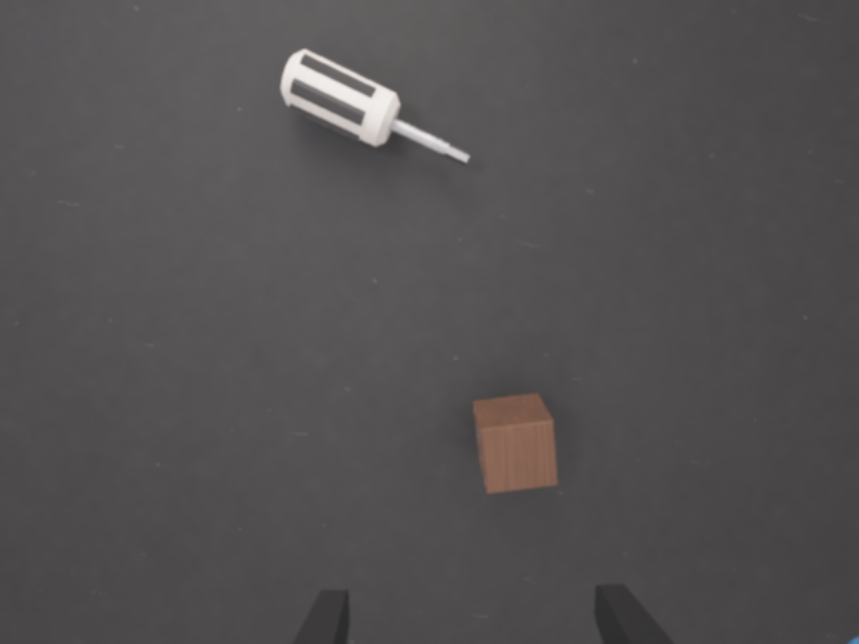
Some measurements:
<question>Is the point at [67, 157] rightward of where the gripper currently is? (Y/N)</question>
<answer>N</answer>
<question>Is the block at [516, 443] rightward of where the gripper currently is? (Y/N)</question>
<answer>Y</answer>
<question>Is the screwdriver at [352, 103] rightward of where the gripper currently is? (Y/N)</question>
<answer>N</answer>
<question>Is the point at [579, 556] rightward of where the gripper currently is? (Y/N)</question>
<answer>Y</answer>
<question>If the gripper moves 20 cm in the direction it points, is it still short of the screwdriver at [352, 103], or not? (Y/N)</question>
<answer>N</answer>
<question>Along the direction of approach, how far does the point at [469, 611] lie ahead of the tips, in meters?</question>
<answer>Estimated 0.141 m.</answer>
